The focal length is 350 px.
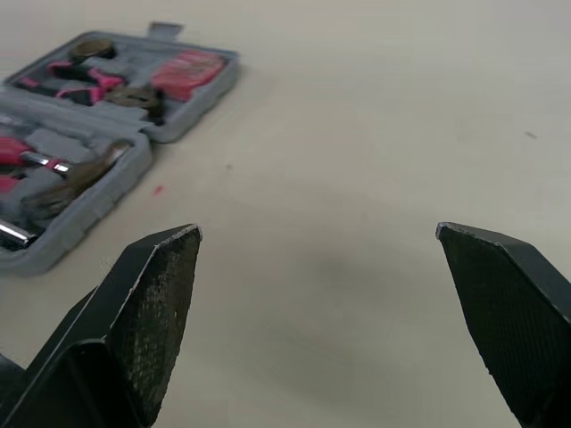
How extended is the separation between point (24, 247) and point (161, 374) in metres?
0.18

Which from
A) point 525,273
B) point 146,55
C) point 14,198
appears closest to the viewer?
point 525,273

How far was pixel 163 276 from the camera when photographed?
74 millimetres

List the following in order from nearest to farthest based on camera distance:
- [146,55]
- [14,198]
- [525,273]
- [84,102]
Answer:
[525,273] → [14,198] → [84,102] → [146,55]

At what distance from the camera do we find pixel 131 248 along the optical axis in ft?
0.24

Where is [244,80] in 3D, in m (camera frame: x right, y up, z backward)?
(-0.036, 0.117, -0.305)

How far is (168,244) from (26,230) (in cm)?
17.8

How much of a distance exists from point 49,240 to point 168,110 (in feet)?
0.45

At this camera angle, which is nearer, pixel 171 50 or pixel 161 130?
pixel 161 130

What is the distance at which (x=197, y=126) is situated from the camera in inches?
10.74

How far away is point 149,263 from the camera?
0.223 feet

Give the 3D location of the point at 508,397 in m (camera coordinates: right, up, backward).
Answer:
(0.046, -0.038, -0.070)

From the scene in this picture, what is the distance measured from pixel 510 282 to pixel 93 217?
21.8cm

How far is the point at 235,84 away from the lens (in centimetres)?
30.3

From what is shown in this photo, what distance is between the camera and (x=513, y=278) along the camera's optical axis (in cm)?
6.8

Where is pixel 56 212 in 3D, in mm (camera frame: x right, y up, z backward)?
(-143, 1, -216)

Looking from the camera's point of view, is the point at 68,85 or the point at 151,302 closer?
the point at 151,302

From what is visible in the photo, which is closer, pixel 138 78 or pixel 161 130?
pixel 161 130

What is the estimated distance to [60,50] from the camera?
1.124ft

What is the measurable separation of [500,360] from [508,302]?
0.01m

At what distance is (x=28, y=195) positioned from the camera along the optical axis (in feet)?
0.73

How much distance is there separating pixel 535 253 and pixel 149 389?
0.08 meters

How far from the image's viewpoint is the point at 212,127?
10.59 inches
